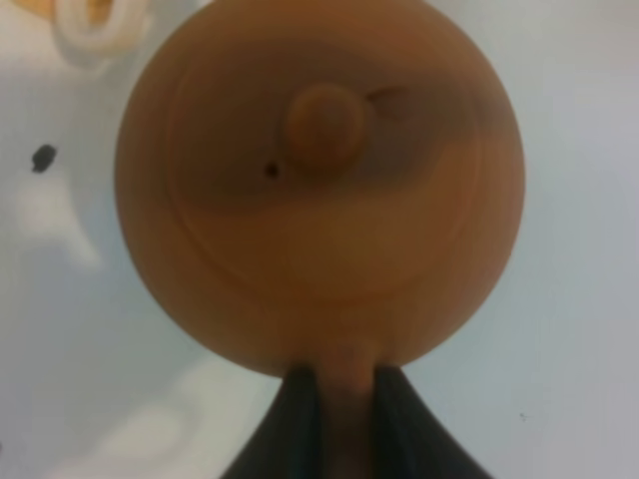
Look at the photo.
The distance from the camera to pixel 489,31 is 11.2 inches.
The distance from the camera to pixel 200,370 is 10.4 inches.
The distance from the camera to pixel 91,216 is 7.8 inches.
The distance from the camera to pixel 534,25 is 11.4 inches.
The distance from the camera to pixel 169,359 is 9.7 inches.
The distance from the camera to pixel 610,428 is 14.1 inches.
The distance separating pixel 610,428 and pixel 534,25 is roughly 9.1 inches.
